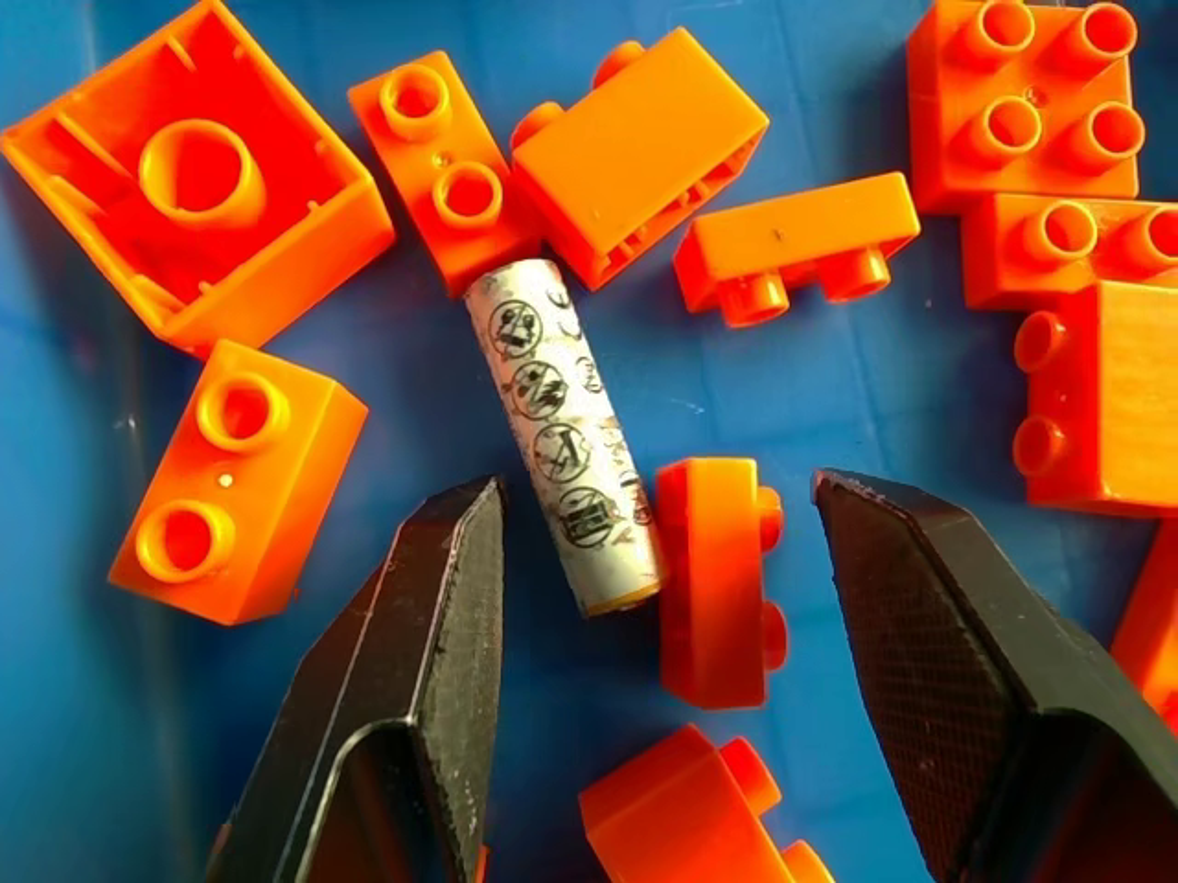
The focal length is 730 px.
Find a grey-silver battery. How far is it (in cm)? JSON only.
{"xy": [560, 435], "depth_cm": 9.4}
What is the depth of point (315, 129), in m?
0.087
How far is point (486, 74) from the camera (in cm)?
11.3
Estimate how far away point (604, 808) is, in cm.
8.9
